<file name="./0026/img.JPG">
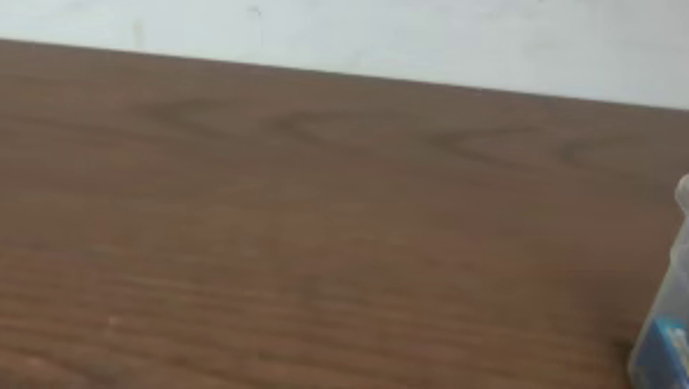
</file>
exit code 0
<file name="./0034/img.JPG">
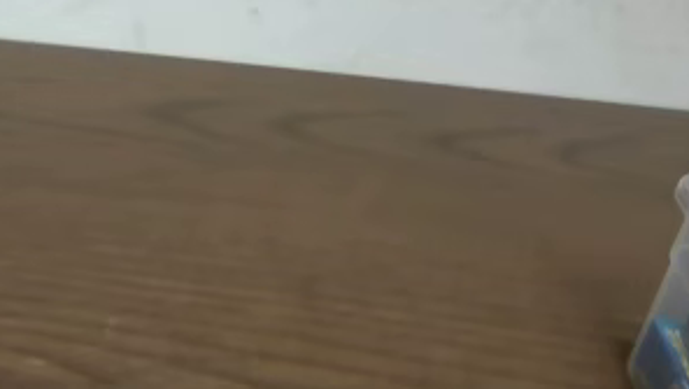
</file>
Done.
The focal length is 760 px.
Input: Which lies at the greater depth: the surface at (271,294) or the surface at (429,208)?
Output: the surface at (429,208)
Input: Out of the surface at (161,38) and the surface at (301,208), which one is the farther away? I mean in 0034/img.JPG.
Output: the surface at (161,38)
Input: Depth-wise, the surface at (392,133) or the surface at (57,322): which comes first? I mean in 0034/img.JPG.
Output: the surface at (57,322)
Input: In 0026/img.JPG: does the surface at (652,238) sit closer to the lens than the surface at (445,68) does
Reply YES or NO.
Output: YES
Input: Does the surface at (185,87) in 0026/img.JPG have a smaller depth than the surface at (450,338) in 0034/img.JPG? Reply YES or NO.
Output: NO
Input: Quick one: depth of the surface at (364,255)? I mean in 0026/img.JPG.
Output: 41.5 cm
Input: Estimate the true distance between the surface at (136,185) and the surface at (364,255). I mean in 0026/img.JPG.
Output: 13.7 cm
